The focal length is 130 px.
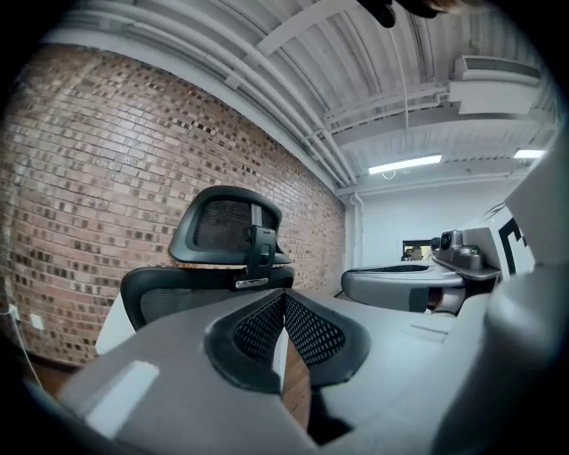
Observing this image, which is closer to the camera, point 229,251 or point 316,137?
point 229,251

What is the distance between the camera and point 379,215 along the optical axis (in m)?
2.73

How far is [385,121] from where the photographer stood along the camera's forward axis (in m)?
1.34

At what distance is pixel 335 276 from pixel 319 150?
2433 millimetres

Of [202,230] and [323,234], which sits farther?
[323,234]

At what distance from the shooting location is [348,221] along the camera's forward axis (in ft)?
10.69

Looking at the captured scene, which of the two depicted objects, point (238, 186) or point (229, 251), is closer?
point (229, 251)

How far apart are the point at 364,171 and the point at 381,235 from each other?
4.880 ft

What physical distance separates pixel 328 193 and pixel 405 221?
188.2 cm

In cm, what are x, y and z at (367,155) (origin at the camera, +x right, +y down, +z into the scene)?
(163.7, -135.2, 216.9)

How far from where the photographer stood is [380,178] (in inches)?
90.36

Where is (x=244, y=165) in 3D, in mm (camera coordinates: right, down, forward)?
(-353, -545, 1151)

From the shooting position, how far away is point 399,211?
8.011 ft

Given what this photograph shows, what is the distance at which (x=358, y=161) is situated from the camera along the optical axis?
94.28 inches

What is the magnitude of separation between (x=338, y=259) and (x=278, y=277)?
2.71 metres

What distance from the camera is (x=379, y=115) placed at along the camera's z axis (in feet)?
3.64

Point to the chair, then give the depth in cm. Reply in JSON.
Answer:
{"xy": [226, 259], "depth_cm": 25.9}

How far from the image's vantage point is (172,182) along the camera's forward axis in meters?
0.70
